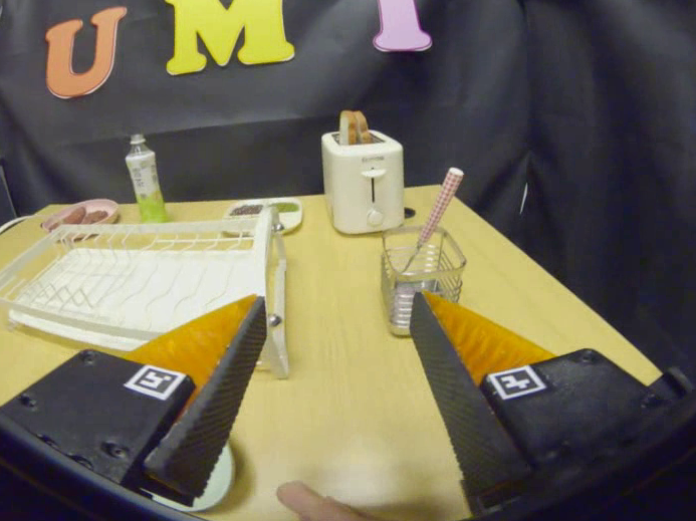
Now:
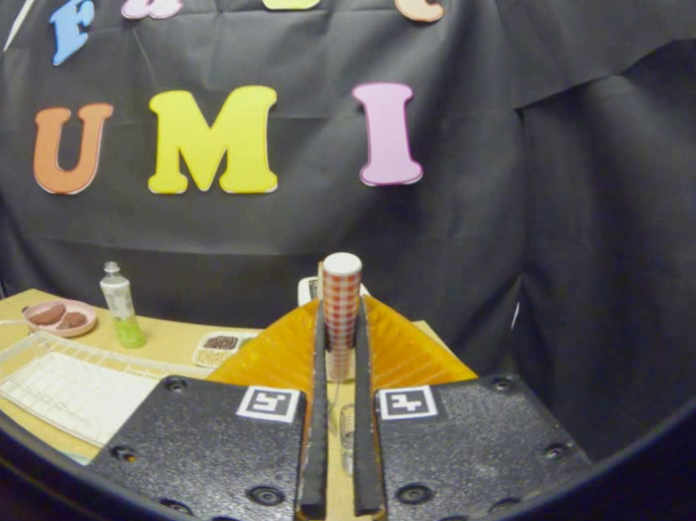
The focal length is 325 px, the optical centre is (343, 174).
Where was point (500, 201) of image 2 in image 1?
[505, 77]
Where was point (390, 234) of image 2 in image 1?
[403, 99]
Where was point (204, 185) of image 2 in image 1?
[223, 60]
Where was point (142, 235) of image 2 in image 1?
[161, 118]
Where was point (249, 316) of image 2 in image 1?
[271, 185]
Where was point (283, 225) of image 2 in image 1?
[302, 90]
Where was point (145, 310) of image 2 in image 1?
[167, 194]
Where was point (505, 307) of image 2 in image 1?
[517, 182]
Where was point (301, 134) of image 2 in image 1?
[315, 9]
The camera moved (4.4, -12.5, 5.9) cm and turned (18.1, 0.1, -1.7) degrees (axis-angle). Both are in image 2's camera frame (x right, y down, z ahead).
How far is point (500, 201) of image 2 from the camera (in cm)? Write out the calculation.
Same point in image 1: (505, 77)
Lens distortion: too large to triangulate
Depth by eye ≈ 82.7 cm
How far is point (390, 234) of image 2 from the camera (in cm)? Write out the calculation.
Same point in image 1: (403, 99)
Lens distortion: too large to triangulate
Depth by eye ≈ 82.2 cm
